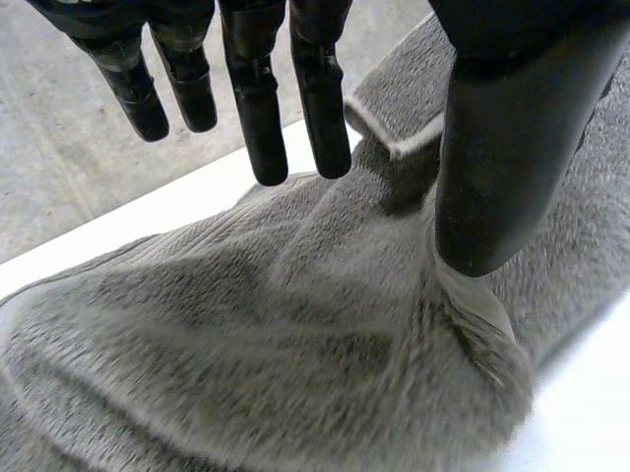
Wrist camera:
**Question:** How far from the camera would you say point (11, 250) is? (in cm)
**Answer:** 57.2 centimeters

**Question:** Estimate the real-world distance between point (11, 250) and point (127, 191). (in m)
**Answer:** 0.189 meters

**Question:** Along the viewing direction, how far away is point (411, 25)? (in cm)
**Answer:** 111.9 centimeters

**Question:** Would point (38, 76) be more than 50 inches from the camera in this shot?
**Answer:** No

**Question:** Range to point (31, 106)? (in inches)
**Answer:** 22.4 inches

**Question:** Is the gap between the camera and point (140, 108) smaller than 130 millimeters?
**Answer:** No

